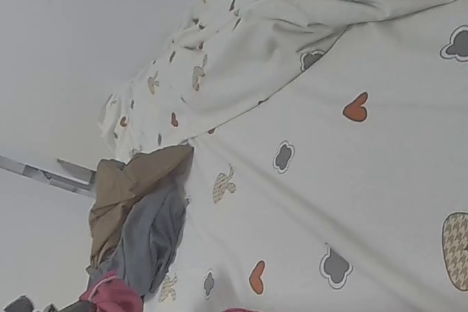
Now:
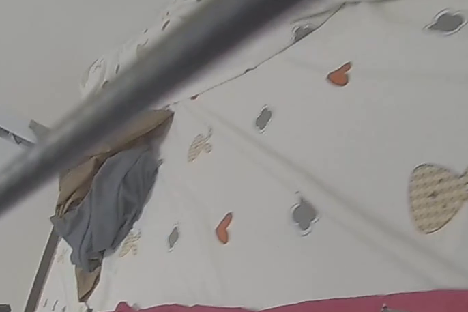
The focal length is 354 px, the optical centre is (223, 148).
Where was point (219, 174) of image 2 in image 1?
[246, 218]
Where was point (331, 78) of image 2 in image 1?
[348, 112]
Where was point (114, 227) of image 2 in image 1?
[149, 274]
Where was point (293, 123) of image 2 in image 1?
[313, 164]
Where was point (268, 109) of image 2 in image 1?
[287, 146]
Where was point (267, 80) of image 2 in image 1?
[281, 114]
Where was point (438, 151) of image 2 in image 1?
out of view
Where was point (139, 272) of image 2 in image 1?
out of view
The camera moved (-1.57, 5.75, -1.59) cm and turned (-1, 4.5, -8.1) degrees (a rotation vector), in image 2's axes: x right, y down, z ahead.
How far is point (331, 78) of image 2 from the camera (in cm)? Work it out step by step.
In image 1: (348, 112)
Lens distortion: too large to triangulate
Depth ≈ 42.7 cm
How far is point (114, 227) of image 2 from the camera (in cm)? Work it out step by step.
In image 1: (149, 274)
Lens distortion: too large to triangulate
Depth ≈ 73.6 cm
